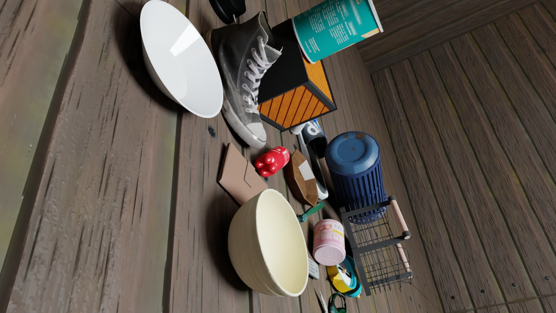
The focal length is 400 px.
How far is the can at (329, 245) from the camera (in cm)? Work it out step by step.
Opposite edges: (329, 218), (329, 266)
True size across the line of sight ≈ 10.0 cm
Size in the image = 266 - 218 = 48 px
Depth = focal length × true size / size in the image = 400 × 10.0 / 48 = 83.3 cm
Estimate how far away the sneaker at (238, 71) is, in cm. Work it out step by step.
Opposite edges: (231, 24), (261, 148)
True size across the line of sight ≈ 22.7 cm
Size in the image = √((261 - 231)² + (148 - 24)²) = 128 px
Depth = focal length × true size / size in the image = 400 × 22.7 / 128 = 70.9 cm
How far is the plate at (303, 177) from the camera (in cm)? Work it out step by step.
Opposite edges: (291, 154), (315, 205)
True size across the line of sight ≈ 12.5 cm
Size in the image = √((315 - 291)² + (205 - 154)²) = 56 px
Depth = focal length × true size / size in the image = 400 × 12.5 / 56 = 89.3 cm
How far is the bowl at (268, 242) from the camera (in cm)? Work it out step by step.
Opposite edges: (270, 188), (270, 295)
True size across the line of sight ≈ 15.2 cm
Size in the image = 295 - 188 = 107 px
Depth = focal length × true size / size in the image = 400 × 15.2 / 107 = 56.8 cm
